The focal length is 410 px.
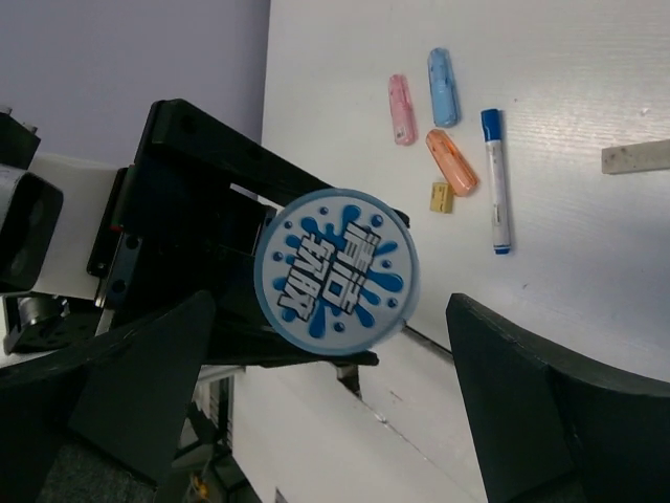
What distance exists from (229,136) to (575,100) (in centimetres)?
30.7

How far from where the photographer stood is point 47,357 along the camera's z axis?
0.280 ft

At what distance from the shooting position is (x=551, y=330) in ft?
1.26

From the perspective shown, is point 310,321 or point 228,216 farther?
point 228,216

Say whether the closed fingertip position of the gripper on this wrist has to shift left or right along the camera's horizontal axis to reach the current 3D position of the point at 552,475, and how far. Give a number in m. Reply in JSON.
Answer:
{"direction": "right", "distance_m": 0.044}

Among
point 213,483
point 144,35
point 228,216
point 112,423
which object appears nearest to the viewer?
point 112,423

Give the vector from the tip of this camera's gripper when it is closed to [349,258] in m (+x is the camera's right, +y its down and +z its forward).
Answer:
(0.008, -0.015, 0.006)

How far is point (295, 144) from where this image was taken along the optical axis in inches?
27.17

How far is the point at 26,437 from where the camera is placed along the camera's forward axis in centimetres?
6.4

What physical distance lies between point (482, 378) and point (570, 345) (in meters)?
0.32

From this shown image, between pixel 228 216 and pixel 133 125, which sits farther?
pixel 133 125

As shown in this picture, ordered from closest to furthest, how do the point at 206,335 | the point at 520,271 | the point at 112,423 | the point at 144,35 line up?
the point at 112,423
the point at 206,335
the point at 520,271
the point at 144,35

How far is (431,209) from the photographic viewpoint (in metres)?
0.47

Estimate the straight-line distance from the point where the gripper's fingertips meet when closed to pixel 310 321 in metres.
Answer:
0.01

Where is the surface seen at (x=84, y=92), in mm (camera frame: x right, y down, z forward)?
(-405, -242, 632)

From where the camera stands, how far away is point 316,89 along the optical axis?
0.63 m

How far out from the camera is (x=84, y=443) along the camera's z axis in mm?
77

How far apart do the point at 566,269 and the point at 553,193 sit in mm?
70

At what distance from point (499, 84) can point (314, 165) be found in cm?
32.3

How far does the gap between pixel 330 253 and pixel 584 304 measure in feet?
0.98

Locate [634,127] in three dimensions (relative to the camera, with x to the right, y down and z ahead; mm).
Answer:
(227, -94, 317)

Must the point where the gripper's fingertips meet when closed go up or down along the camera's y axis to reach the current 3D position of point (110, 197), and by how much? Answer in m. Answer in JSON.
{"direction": "up", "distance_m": 0.041}

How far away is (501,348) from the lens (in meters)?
0.10

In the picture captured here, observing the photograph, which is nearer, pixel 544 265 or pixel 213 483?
pixel 544 265

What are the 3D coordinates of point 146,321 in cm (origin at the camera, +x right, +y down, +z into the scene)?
(-5.4, 2.0, 11.1)

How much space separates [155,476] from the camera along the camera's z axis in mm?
106

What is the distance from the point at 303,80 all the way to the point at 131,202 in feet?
1.79
